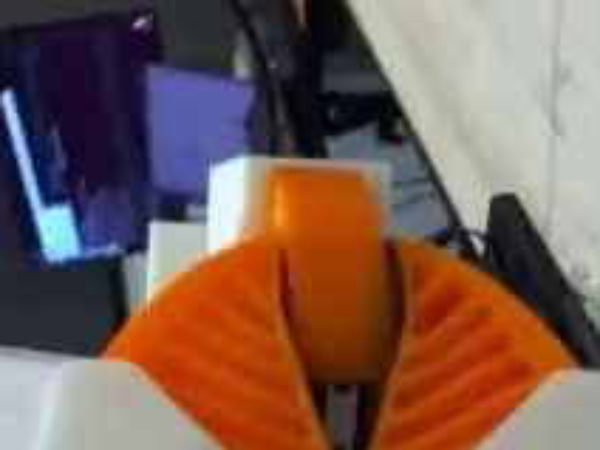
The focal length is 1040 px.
**I want to know how far pixel (471, 21) is from the camera. No need to be exact. Don't use digits.**
Fifty-five centimetres.

**How far away does pixel (58, 202) sit from the point where this was shot? No need to be exact. Don't use digits.**
Two hundred forty-two centimetres.

**Could you figure out which of pixel (445, 52) and pixel (103, 134) is farther away?**
Pixel (103, 134).

**Do you think pixel (558, 117) or pixel (210, 128) is closer to the camera?**
Pixel (558, 117).

**depth of pixel (29, 295)
No need to be exact. Don't use digits.**
Three hundred twenty centimetres.

**How far is pixel (471, 21) from pixel (558, 117)? No need to be exact. Don't use digits.**
Eleven centimetres.

